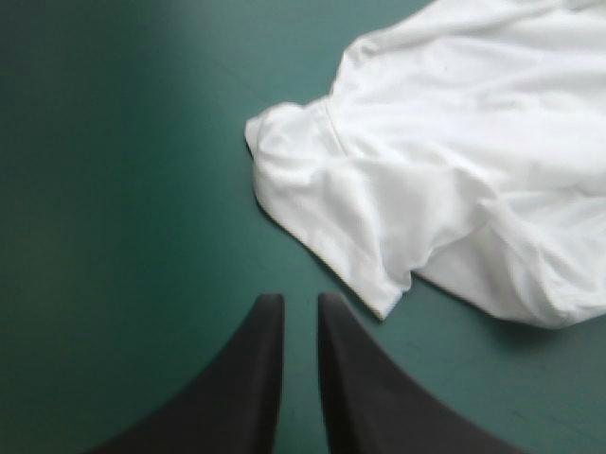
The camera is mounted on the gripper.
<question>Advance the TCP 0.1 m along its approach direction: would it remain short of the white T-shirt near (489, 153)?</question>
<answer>Yes</answer>
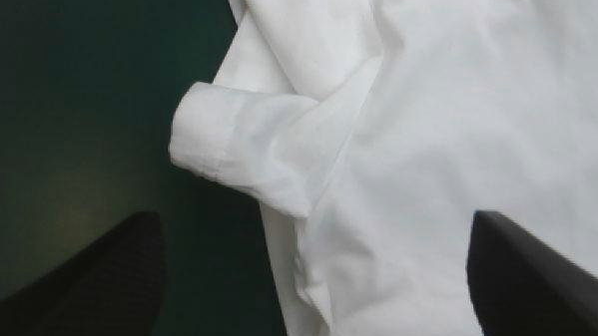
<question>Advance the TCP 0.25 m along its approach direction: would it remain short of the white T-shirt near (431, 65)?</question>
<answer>No</answer>
